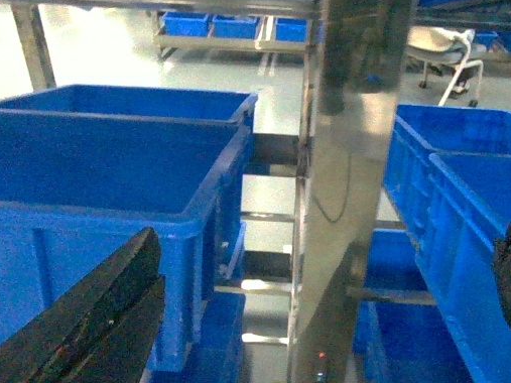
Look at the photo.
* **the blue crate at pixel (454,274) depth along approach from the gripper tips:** 24.7 cm
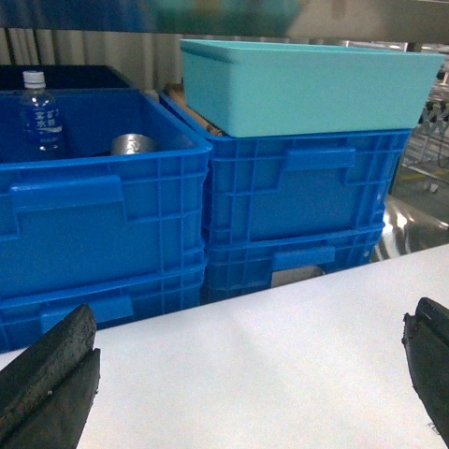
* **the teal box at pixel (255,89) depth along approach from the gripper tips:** 38.7 cm
